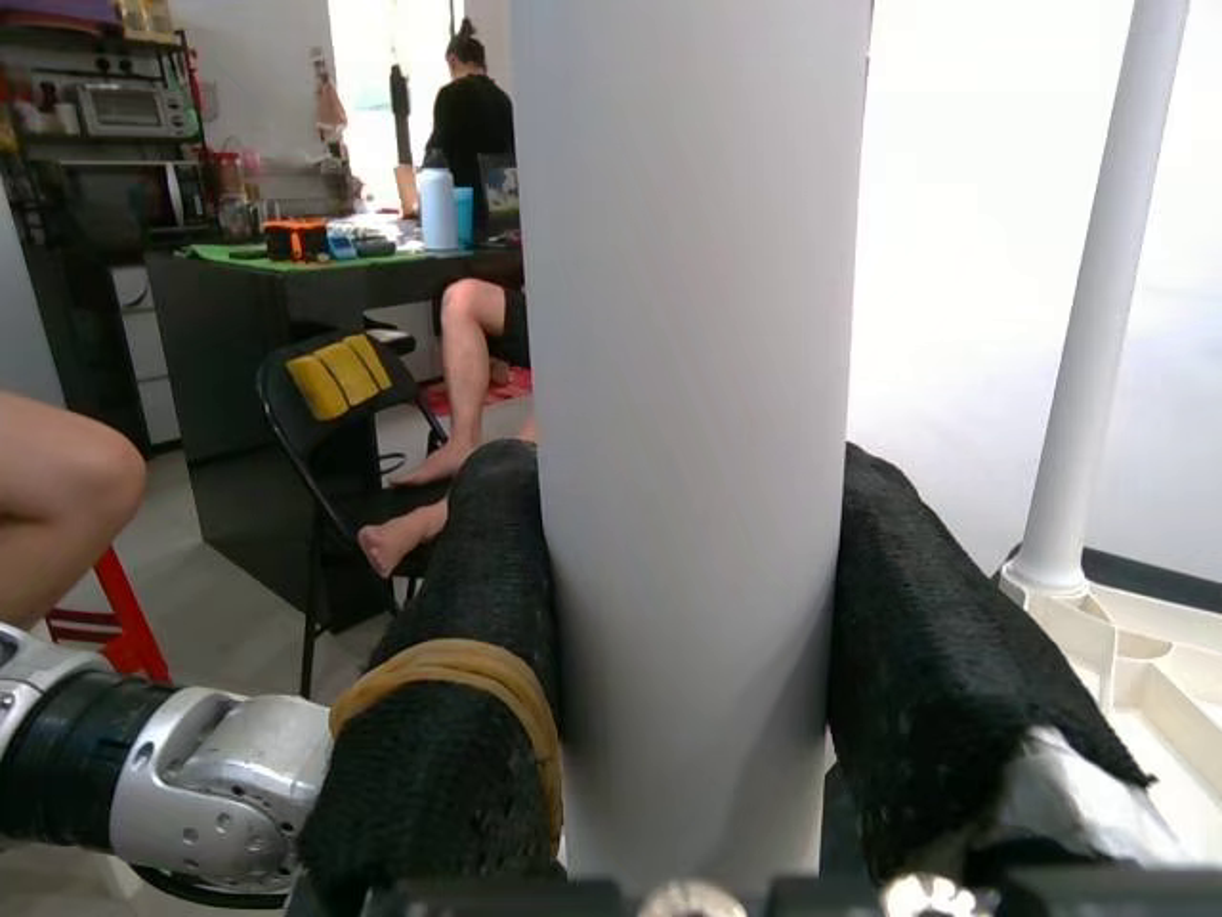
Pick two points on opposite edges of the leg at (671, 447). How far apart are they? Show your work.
Real size ≈ 2.8 cm
Endpoints: (541, 447), (842, 447)
Size in the image = 842 - 541 = 301 px
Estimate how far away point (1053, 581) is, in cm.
52.6
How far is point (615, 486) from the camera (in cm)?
6.7
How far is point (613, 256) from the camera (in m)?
0.061
